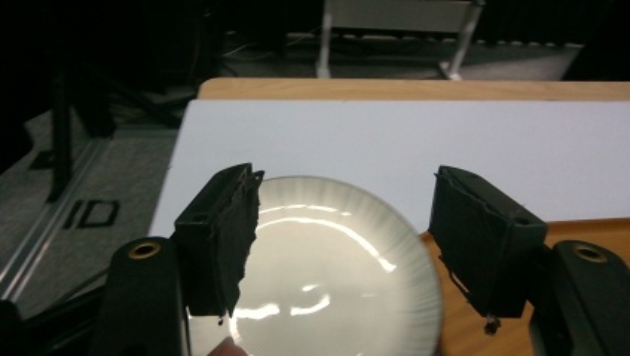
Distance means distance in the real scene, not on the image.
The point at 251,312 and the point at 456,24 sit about 187.0 cm from each other.
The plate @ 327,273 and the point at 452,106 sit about 31.3 cm from each other.
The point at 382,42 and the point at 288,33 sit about 61.5 cm from each other.
